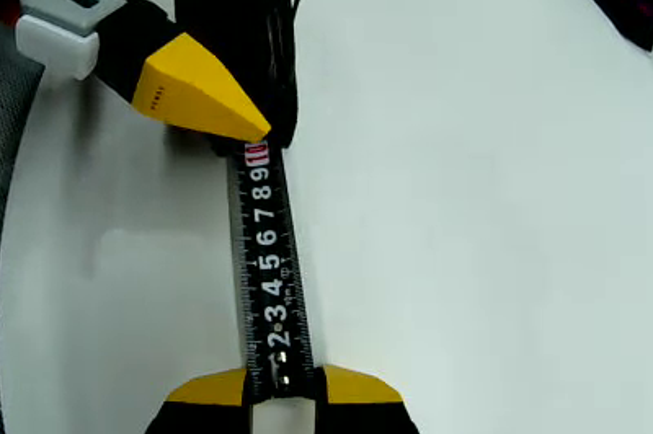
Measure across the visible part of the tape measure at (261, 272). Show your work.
Actual size ≈ 2.2 cm
Edge pixels: (237, 275), (299, 268)
Size in the image = √((299 − 237)² + (275 − 268)²) = 62 px
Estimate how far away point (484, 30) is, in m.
0.189
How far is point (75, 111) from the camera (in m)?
0.186
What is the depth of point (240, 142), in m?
0.151
